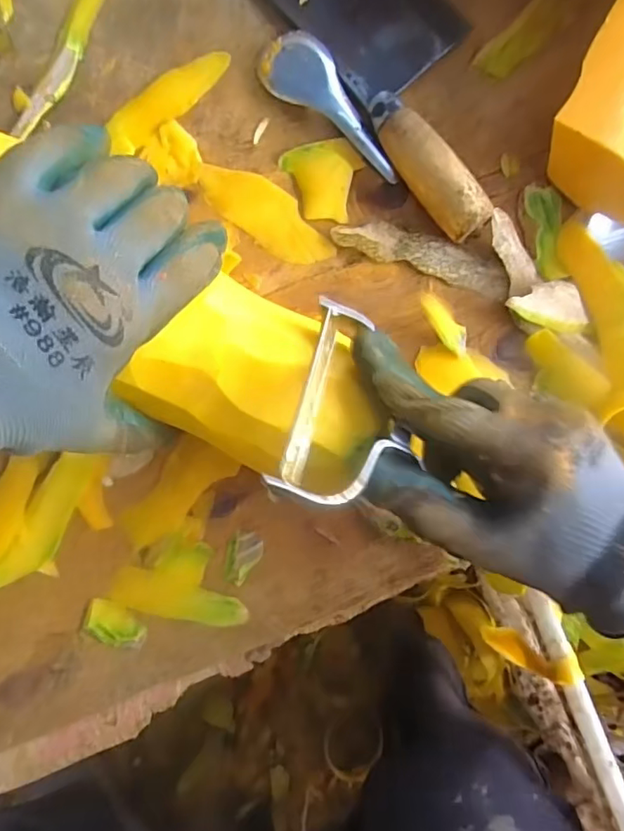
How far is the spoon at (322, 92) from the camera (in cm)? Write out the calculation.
Edges: (258, 73), (398, 178)
True span parallel to the image plane ≈ 10.7 cm
Apparent span = √((398 − 258)² + (178 − 73)²) = 175 px
Focal length ≈ 550 px
Depth = focal length × true span ÷ apparent span = 550 × 10.7 ÷ 175 = 33.6 cm
